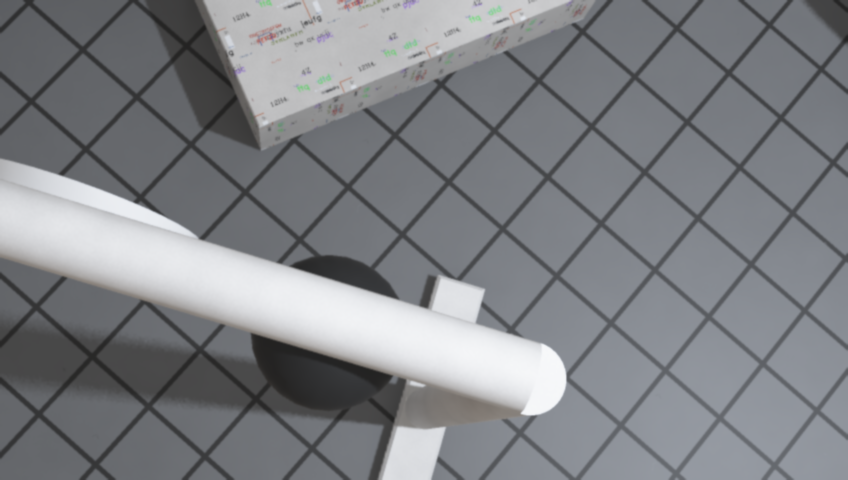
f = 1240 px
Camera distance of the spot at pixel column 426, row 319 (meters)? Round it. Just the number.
0.41
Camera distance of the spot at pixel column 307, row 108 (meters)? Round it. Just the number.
0.72
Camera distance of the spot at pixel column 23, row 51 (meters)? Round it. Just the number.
0.76
